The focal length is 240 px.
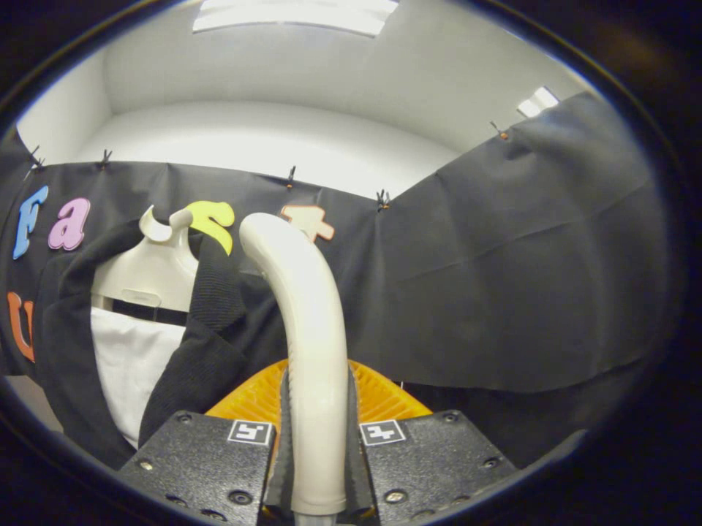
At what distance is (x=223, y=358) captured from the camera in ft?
0.539

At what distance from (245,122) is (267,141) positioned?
0.330 metres

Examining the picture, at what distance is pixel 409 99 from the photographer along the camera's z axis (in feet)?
5.062

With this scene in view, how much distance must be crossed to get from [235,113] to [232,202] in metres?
1.375

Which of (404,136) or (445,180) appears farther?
(404,136)

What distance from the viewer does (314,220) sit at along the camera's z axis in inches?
31.59

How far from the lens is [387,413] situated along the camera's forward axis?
3.07 inches

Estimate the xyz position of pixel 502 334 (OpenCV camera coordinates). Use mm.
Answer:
(330, 172, 404)

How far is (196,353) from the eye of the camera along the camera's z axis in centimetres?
14.6

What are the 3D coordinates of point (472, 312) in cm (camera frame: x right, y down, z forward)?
(28.9, 12.9, 48.8)

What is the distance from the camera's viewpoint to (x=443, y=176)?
1.998 ft

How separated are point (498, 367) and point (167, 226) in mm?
647

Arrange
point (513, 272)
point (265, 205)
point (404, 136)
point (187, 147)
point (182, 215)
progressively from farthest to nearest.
point (404, 136), point (187, 147), point (265, 205), point (513, 272), point (182, 215)

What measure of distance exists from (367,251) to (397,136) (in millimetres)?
1710

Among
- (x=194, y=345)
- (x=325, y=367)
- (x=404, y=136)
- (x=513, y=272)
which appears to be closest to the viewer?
(x=325, y=367)

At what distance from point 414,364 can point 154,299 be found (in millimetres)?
654

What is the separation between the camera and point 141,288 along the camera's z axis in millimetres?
169

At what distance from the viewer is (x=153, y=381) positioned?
123mm

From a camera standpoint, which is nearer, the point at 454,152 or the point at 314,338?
the point at 314,338

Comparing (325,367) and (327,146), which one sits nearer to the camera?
(325,367)

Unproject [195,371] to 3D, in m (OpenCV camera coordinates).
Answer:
(-0.121, 0.101, 0.138)

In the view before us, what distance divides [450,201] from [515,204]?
0.679 ft

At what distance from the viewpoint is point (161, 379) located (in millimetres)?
115
